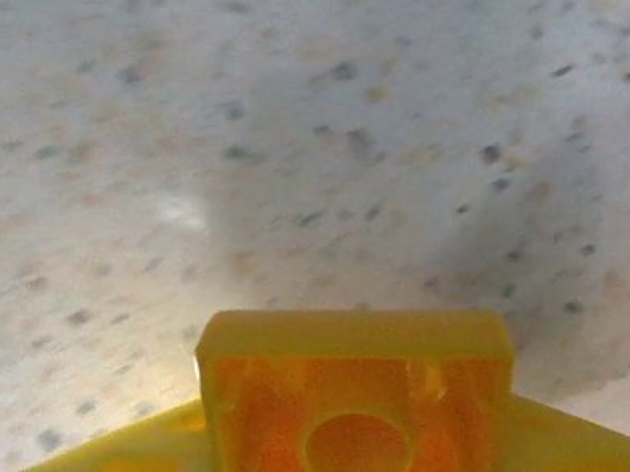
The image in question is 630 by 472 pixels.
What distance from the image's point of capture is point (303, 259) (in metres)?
0.091

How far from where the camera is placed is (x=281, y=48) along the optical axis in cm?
7.8

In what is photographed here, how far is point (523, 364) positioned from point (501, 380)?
0.100 feet

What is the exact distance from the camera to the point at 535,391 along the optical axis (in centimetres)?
9.5

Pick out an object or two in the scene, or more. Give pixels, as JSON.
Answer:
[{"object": "yellow-orange lego", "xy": [354, 416]}]

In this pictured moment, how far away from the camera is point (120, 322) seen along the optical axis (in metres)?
0.102

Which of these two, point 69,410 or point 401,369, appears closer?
point 401,369

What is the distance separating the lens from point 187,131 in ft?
0.279

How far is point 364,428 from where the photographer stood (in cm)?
7.3

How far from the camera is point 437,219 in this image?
85 millimetres

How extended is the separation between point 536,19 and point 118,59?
0.053 m

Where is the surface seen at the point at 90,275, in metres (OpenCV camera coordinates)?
(-0.034, 0.006, 0.098)

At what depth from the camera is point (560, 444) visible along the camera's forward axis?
0.072 meters

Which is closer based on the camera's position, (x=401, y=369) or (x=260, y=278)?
(x=401, y=369)

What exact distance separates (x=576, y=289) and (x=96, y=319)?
7.3 cm

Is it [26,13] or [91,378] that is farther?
[91,378]

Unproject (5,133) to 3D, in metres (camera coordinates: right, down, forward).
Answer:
(-0.044, -0.015, 0.090)
